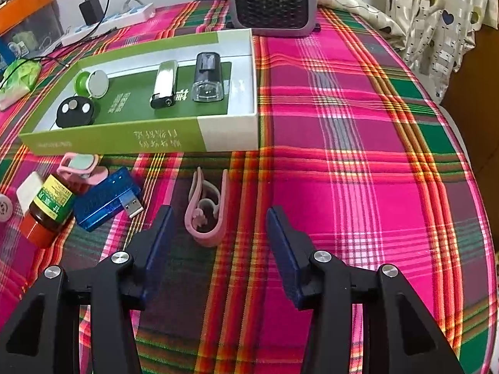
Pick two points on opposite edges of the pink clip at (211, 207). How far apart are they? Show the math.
Real span ≈ 2.2 cm
Edge pixels: (187, 205), (226, 209)
Apparent span = √((226 − 187)² + (209 − 205)²) = 39 px
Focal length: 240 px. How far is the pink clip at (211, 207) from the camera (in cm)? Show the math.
Distance = focal length × real span ÷ apparent span = 240 × 2.2 ÷ 39 = 13.5 cm
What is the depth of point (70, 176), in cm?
16.8
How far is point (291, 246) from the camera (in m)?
0.083
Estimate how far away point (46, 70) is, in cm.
38.7
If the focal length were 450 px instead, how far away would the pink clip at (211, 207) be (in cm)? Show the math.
Distance = focal length × real span ÷ apparent span = 450 × 2.2 ÷ 39 = 25.4 cm
